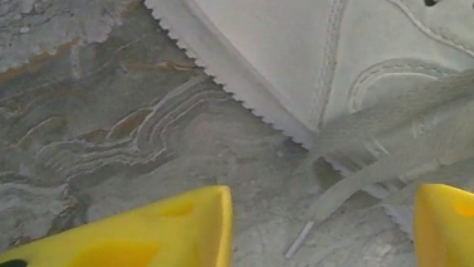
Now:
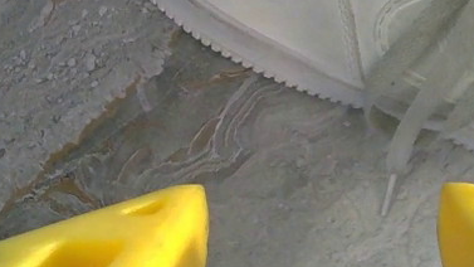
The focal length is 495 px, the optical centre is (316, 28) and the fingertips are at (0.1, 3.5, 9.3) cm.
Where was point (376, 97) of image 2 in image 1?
[329, 150]
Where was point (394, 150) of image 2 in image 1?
[323, 200]
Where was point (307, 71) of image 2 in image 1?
[264, 95]
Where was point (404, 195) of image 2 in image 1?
[313, 242]
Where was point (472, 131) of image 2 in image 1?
[406, 208]
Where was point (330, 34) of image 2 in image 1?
[304, 72]
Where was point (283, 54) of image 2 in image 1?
[246, 72]
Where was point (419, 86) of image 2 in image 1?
[376, 155]
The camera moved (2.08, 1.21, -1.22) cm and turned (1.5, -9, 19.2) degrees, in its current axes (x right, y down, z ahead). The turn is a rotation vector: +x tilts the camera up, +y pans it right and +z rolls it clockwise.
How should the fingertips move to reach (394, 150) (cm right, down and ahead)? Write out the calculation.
In image 1: (323, 200)
Lens distortion: small
Without the rotation = (323, 200) rotated by (-1.5, 9, -19.2) degrees = (461, 193)
Disparity in x = 461 - 394 = 67 px
Pixels from centre = 461 - 316 = 145 px
Depth = (focal length × move right - pixels from centre × move ahead) / disparity = (495 × 2.08 - 145 × (-1.22)) / 67 = (1029.6 - (-176.9)) / 67 = 1206.5 / 67 = 18.0 cm
Right of the camera = (x - centre x) × depth / focal length = (394 - 316) × 18.0 / 495 = 2.8 cm
Down from the camera = (y - centre y) × depth / focal length = (150 - 28) × 18.0 / 495 = 4.4 cm
Offset = (right, down, depth) - fingertips = (2.8, 4.4, 18.0) - (0.1, 3.5, 9.3) = (2.7, 0.9, 8.7) cm
If I closed now, would that point be between the fingertips? no
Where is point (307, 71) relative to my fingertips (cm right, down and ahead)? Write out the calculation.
In image 1: (264, 95)
Lens distortion: small
Without the rotation = (264, 95) rotated by (-1.5, 9, -19.2) degrees = (368, 108)
Disparity in x = 368 - 307 = 61 px
Pixels from centre = 368 - 316 = 52 px
Depth = (focal length × move right - pixels from centre × move ahead) / disparity = (495 × 2.08 - 52 × (-1.22)) / 61 = (1029.6 - (-63.44)) / 61 = 1093.04 / 61 = 17.9 cm
Right of the camera = (x - centre x) × depth / focal length = (307 - 316) × 17.9 / 495 = -0.3 cm
Down from the camera = (y - centre y) × depth / focal length = (71 - 28) × 17.9 / 495 = 1.6 cm
Offset = (right, down, depth) - fingertips = (-0.3, 1.6, 17.9) - (0.1, 3.5, 9.3) = (-0.4, -1.9, 8.6) cm
If I closed now, would that point be between the fingertips? no
